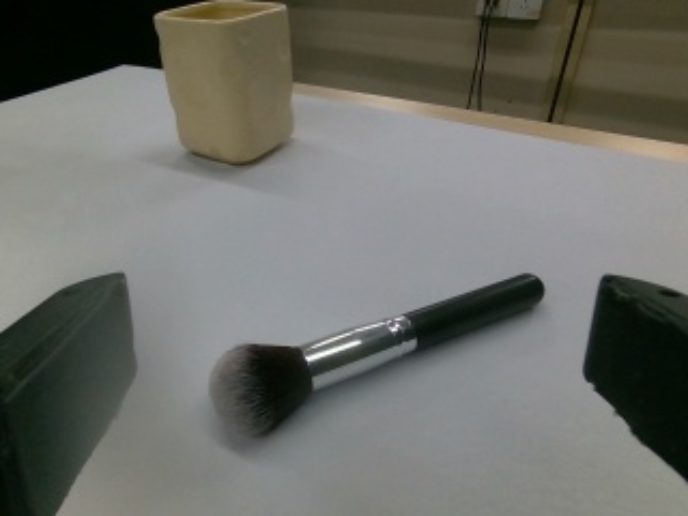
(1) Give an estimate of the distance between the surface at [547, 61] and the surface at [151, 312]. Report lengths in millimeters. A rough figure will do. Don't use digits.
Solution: One thousand four hundred thirty-six millimetres.
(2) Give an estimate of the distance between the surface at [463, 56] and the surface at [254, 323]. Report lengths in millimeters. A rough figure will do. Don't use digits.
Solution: One thousand four hundred twenty-four millimetres.
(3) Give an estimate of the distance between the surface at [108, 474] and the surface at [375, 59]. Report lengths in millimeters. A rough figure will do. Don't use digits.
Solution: One thousand five hundred ninety-two millimetres.
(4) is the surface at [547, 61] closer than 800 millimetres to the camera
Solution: No.
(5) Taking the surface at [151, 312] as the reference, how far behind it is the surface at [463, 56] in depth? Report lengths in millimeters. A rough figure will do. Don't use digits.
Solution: One thousand two hundred millimetres.
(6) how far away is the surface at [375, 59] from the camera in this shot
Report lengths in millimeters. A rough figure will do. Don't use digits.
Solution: One thousand five hundred sixty-two millimetres.
